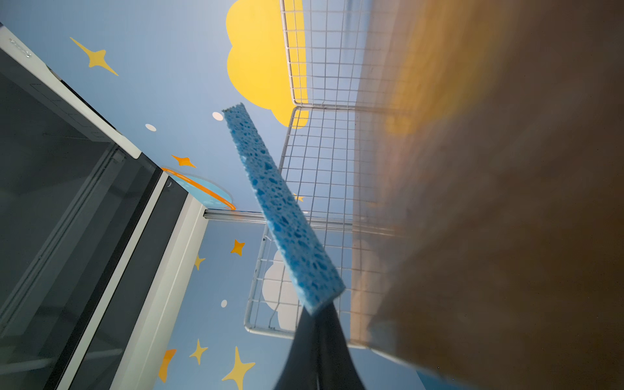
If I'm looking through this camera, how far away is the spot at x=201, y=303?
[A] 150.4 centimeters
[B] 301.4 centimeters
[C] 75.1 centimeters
[C] 75.1 centimeters
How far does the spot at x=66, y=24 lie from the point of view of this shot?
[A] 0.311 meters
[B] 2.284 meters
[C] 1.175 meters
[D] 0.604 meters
[A] 0.311 meters
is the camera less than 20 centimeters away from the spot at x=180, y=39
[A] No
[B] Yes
[A] No
